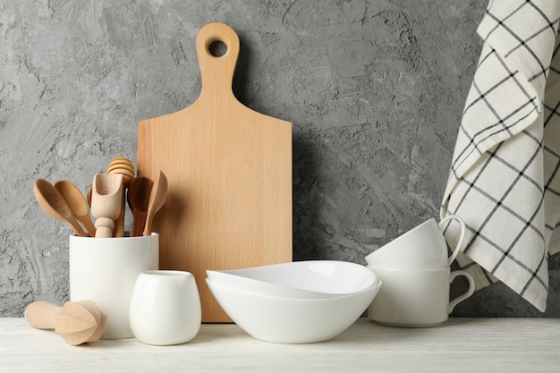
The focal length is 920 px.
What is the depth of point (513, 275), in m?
1.13
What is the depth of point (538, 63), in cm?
112.1
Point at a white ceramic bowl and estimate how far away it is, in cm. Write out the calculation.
Location: (292, 313)
Endpoints: (224, 309), (360, 315)
Size in the image = √((360 - 224)² + (315 - 309)²) = 136 px
Actual size ≈ 15.4 cm
Depth = focal length · actual size / size in the image = 920 · 15.4 / 136 = 104.2 cm
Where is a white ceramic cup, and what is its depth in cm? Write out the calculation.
Location: (110, 275)
Endpoints: (101, 337), (116, 238)
Size in the image = √((116 - 101)² + (337 - 238)²) = 100 px
Actual size ≈ 11.8 cm
Depth = focal length · actual size / size in the image = 920 · 11.8 / 100 = 108.6 cm
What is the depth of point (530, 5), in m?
1.13
